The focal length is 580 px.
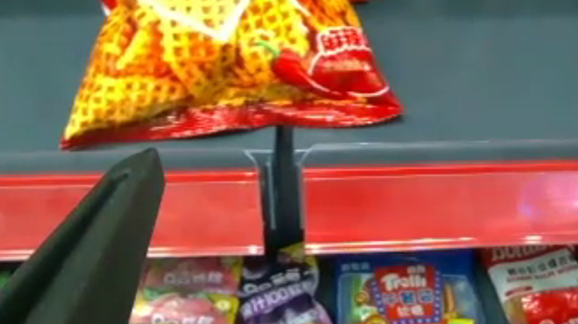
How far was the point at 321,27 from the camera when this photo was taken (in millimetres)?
256

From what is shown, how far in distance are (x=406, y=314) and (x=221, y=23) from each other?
0.475 m

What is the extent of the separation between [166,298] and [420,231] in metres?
0.450

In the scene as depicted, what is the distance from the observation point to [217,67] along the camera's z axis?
248mm

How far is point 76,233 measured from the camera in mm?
98

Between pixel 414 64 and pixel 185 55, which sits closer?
pixel 185 55

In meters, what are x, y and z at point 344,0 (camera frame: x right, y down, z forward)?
(0.026, -0.075, 0.276)

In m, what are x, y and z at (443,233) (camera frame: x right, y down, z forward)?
(0.071, 0.033, 0.261)

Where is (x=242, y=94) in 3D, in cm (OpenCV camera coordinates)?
(-2.0, -2.9, 26.2)

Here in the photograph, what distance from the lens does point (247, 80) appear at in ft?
0.836

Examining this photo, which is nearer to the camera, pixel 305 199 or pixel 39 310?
pixel 39 310

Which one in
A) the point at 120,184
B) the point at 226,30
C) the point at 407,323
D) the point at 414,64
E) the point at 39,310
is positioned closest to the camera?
the point at 39,310

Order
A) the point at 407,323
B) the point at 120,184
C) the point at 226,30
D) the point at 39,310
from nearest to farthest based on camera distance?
the point at 39,310 → the point at 120,184 → the point at 226,30 → the point at 407,323

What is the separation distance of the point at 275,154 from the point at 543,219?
0.420ft

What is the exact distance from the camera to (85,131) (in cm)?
25.9

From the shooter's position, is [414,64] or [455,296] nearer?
[414,64]

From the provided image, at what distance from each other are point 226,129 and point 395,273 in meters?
0.453

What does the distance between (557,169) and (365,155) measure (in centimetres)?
8.8

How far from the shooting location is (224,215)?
0.860 ft

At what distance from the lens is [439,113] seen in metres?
0.284

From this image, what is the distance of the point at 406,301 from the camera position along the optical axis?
63.9 cm

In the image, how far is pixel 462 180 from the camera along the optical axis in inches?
10.02

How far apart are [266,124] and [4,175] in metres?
0.118
